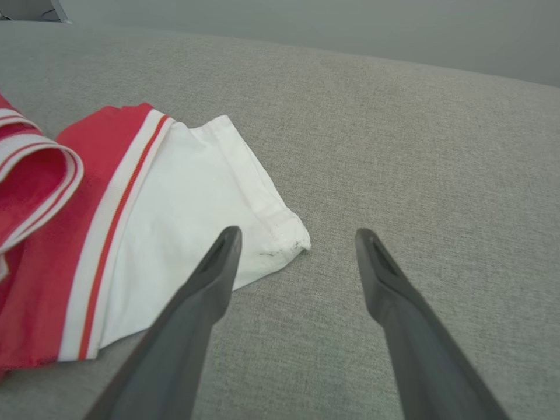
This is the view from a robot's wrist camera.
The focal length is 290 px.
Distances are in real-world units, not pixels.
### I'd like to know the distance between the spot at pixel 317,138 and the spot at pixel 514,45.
44.8 cm or so.

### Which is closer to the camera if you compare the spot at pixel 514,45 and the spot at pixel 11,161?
The spot at pixel 11,161 is nearer the lens.

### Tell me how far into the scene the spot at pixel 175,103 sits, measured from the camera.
It's 25.2 cm away.

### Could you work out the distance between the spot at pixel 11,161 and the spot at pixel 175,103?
That's roughly 13.7 cm.

